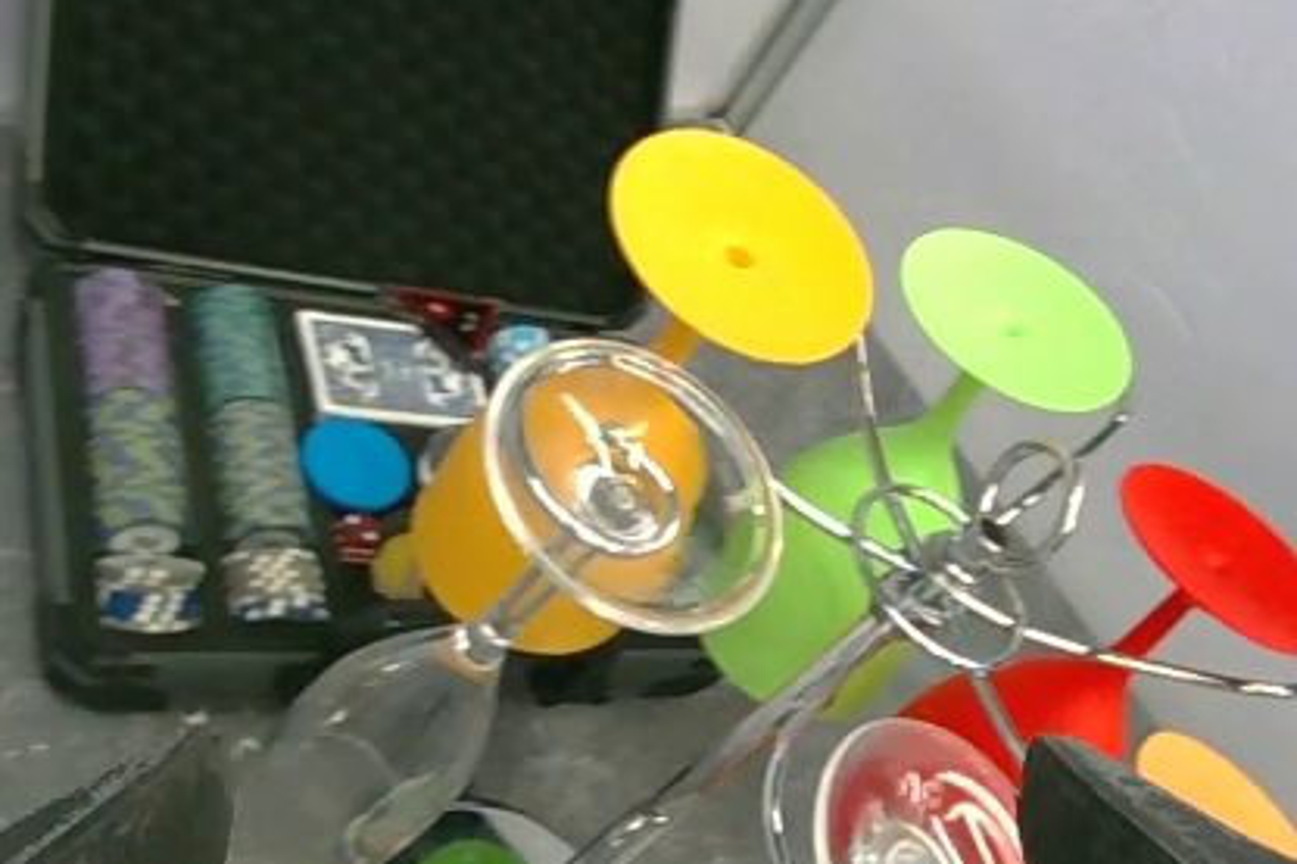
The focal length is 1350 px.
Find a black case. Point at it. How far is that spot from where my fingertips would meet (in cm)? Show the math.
Where the fingertips would meet: at (627, 759), depth ≈ 14.9 cm
Black case: at (353, 57), depth ≈ 67.9 cm
Ahead = object depth − fingertip depth = 67.9 − 14.9 = 53.0 cm
Right of the fingertips ≈ -14.5 cm
Down from the fingertips ≈ -28.8 cm
Distance = √(ahead² + right² + down²) = √(53.0² + (-14.5)² + (-28.8)²) = 62.0 cm
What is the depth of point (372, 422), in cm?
63.5
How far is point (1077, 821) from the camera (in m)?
0.127
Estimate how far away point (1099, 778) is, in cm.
12.4
